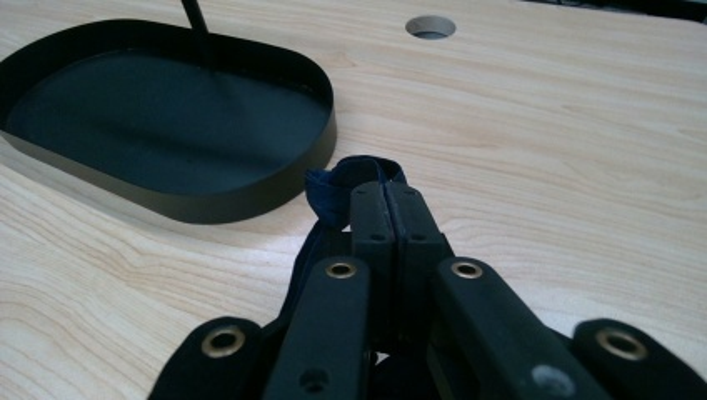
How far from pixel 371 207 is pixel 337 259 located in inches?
0.89

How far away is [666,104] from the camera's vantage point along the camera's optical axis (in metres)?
0.27

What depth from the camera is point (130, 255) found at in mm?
212

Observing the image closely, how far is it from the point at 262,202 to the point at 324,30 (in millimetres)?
229

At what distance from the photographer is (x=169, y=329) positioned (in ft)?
0.60

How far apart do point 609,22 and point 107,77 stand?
1.566 feet

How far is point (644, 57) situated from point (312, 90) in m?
0.29

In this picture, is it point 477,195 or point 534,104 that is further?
point 534,104

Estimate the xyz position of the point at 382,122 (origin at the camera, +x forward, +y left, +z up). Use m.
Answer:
(0.273, -0.022, 0.058)

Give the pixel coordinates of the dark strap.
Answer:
(347,184)

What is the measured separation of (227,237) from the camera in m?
0.22

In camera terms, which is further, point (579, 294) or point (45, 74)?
point (45, 74)

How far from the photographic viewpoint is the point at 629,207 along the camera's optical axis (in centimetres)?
21.6

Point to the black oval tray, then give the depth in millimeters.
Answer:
(250, 199), 210 millimeters

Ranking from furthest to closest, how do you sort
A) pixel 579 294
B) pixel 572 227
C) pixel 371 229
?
1. pixel 572 227
2. pixel 579 294
3. pixel 371 229

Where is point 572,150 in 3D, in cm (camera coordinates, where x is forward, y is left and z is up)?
(24.6, -15.0, 3.3)

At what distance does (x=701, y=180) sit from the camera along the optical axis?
22.6 cm

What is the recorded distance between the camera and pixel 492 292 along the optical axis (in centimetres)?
6.5

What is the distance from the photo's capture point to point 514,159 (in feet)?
0.80
